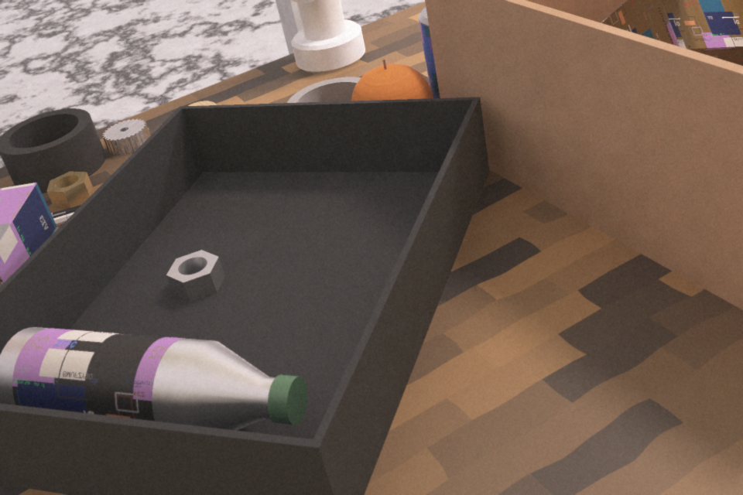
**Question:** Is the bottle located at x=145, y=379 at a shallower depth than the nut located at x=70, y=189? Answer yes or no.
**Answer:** yes

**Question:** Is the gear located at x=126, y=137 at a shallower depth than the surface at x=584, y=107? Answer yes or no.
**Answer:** no

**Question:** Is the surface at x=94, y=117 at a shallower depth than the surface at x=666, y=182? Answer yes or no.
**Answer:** no

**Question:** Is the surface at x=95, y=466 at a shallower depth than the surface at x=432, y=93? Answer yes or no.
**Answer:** yes

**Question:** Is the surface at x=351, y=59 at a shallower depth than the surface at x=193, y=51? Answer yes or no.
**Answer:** yes

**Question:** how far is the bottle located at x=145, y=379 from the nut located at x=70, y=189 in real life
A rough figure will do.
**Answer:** about 397 mm

